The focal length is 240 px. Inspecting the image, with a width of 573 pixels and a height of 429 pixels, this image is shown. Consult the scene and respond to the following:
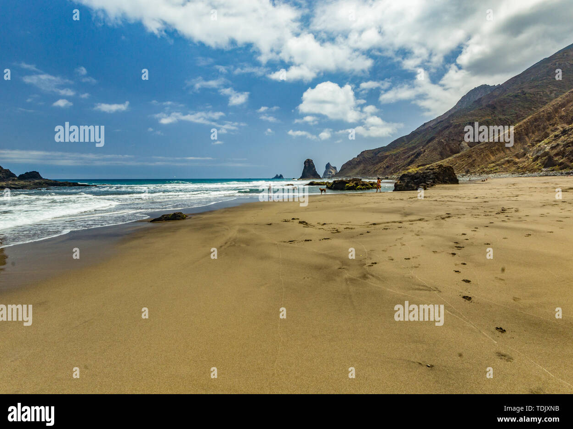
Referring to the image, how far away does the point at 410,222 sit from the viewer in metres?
9.97

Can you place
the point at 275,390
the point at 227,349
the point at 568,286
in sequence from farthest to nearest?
the point at 568,286 > the point at 227,349 > the point at 275,390

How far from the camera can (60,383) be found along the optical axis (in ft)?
8.24

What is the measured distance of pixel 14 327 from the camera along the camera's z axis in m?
3.57

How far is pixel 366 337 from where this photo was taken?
3157 mm

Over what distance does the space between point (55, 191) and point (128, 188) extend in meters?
13.9

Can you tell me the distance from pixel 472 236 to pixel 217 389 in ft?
25.7

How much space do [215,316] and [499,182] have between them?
3669 centimetres

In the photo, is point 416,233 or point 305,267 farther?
point 416,233

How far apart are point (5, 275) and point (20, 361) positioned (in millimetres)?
4619

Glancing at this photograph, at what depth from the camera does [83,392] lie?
241cm

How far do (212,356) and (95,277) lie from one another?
4.44m

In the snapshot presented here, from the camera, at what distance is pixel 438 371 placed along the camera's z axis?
253 centimetres

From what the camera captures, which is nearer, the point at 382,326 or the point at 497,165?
the point at 382,326

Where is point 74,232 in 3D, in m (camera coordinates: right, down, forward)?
(-9.49, 0.81, 10.68)

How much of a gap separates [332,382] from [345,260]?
385cm

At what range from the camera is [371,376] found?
2510mm

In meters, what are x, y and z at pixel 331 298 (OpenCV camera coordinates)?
(0.79, 1.49, 4.27)

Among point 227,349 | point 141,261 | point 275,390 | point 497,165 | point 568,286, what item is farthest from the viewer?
point 497,165

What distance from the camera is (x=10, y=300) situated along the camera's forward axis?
452cm

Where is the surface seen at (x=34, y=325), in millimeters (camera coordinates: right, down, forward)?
(-3877, 1704, 3659)

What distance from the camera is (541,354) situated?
8.80ft
